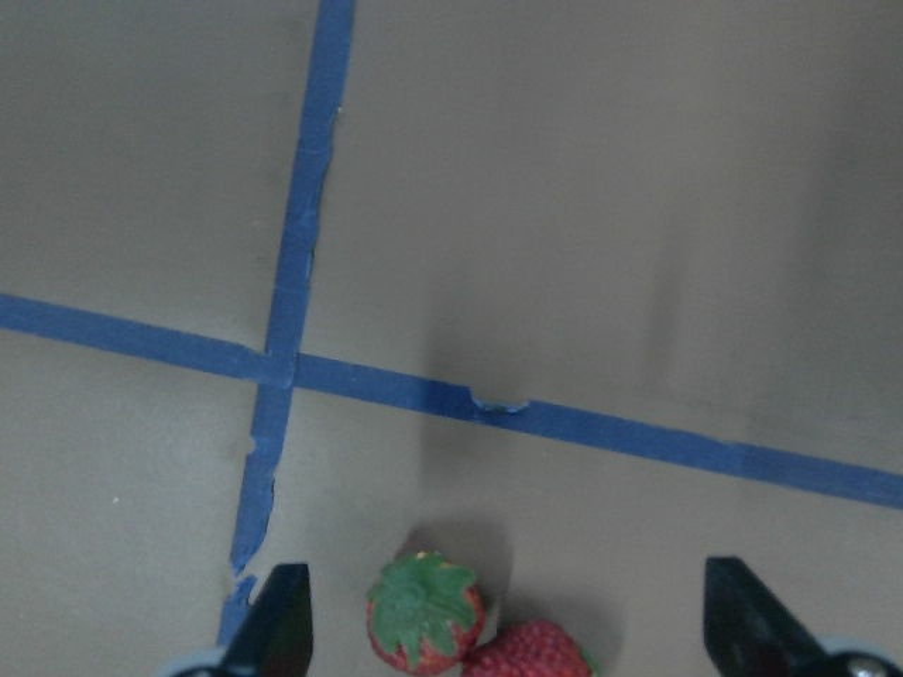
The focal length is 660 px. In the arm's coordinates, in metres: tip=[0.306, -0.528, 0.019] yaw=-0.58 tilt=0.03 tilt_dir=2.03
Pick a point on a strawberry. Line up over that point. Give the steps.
Strawberry: pixel (425, 605)
Spot straight below the gripper: (499, 533)
Offset right in the image: about -0.020 m
Offset up in the image: about -0.010 m
Image right, in the arm's axes = (cos(yaw), sin(yaw)) = (cos(-0.58), sin(-0.58)) = (0.836, -0.548)
Image up, in the arm's axes = (-sin(yaw), cos(yaw)) = (0.548, 0.836)
Move = offset right * image right + offset up * image up = -0.020 * (0.836, -0.548) + (-0.010) * (0.548, 0.836) = (-0.022, 0.003) m
New position = tip + move = (0.306, -0.528) + (-0.022, 0.003) = (0.284, -0.525) m
Distance to move = sqrt((-0.022)^2 + 0.003^2) = 0.022 m
Already lined up (within 0.02 m)? 0.022 >= 0.02, so no
